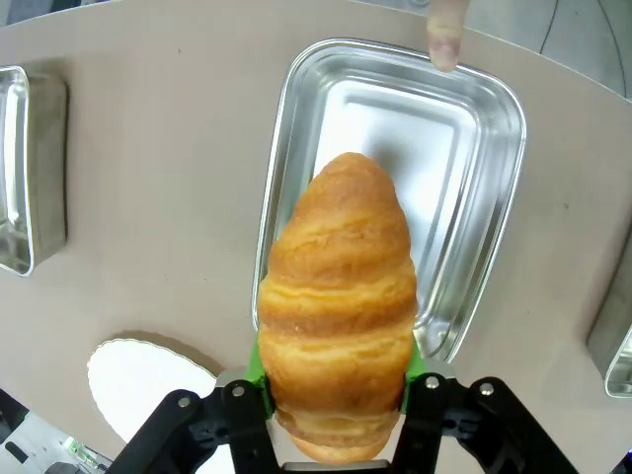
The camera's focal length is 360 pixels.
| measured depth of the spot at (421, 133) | 0.213 metres |
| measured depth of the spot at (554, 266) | 0.226 metres |
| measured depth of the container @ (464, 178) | 0.216 metres |
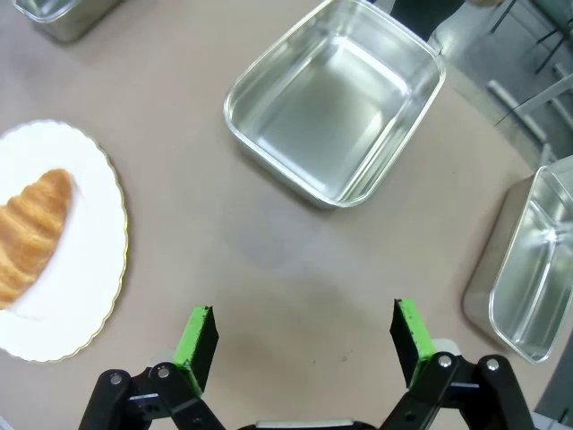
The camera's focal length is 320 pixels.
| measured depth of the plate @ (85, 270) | 0.231 metres |
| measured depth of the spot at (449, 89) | 0.311 metres |
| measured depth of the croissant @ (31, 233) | 0.204 metres |
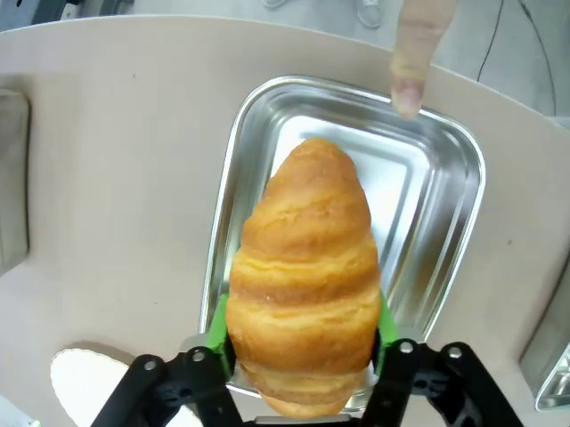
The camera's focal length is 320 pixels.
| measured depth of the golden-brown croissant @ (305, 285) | 0.102 metres |
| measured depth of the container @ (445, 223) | 0.168 metres |
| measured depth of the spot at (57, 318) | 0.268 metres |
